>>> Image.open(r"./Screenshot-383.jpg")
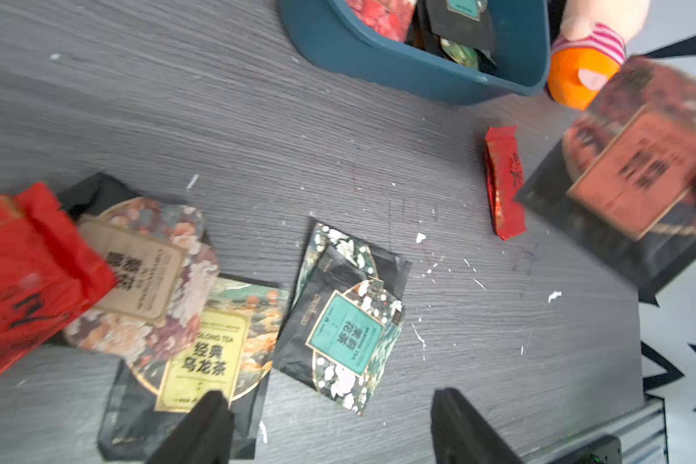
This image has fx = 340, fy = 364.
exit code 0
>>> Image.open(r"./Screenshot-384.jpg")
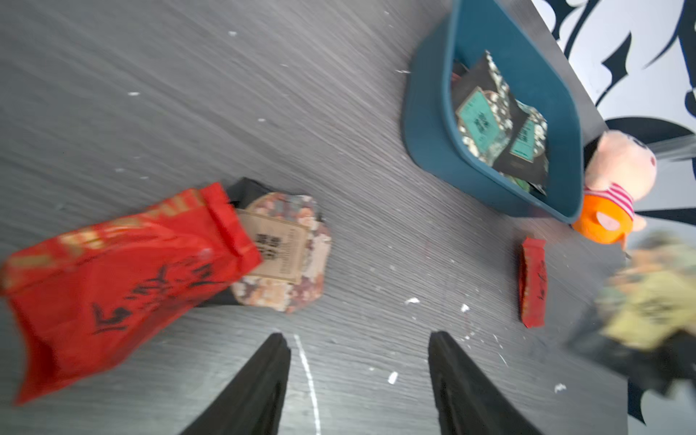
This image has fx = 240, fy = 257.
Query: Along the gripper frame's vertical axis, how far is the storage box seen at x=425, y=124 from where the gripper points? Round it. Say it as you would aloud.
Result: Two inches up
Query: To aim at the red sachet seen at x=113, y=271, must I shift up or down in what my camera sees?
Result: Up
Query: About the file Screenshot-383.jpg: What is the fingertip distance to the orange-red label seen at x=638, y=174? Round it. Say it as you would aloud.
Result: Seven inches
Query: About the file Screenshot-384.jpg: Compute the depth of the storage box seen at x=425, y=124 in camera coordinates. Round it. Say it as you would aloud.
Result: Eight inches
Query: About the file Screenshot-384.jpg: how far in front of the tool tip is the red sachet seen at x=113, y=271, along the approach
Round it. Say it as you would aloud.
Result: One inch
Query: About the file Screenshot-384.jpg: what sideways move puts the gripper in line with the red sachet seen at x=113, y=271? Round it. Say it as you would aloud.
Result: Four inches to the left
